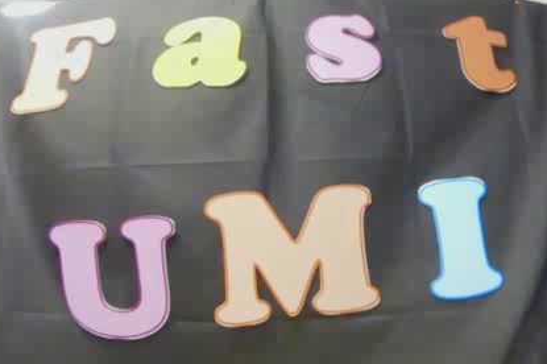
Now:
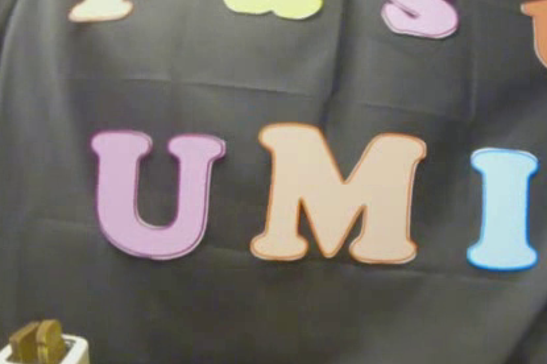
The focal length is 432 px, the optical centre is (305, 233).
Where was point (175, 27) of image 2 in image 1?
[111, 110]
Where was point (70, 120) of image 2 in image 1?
[26, 214]
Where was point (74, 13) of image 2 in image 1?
[15, 106]
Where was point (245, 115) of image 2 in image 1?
[189, 190]
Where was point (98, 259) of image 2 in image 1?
[74, 345]
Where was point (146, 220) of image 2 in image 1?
[114, 304]
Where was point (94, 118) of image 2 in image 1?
[48, 210]
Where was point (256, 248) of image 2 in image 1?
[221, 317]
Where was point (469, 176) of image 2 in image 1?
[419, 212]
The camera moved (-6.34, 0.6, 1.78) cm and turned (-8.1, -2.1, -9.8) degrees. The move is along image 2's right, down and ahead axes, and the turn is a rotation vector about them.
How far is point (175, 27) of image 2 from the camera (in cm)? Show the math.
Same point in image 1: (111, 110)
Lens distortion: too large to triangulate
Estimated depth ≈ 90.1 cm
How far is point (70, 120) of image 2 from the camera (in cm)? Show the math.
Same point in image 1: (26, 214)
Lens distortion: too large to triangulate
Estimated depth ≈ 88.5 cm
